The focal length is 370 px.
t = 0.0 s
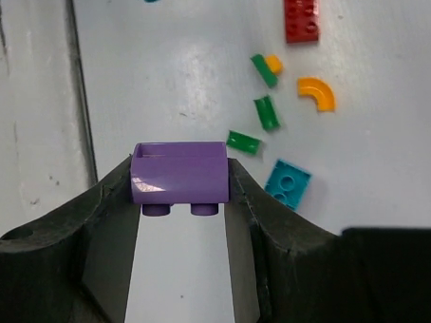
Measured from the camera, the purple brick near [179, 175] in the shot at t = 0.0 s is 11.8 cm away.
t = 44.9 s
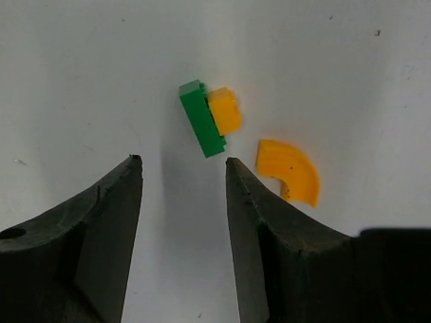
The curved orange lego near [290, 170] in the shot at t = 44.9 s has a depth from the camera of 18.1 cm.
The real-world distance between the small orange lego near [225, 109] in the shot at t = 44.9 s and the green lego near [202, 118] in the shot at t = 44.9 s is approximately 1.1 cm.
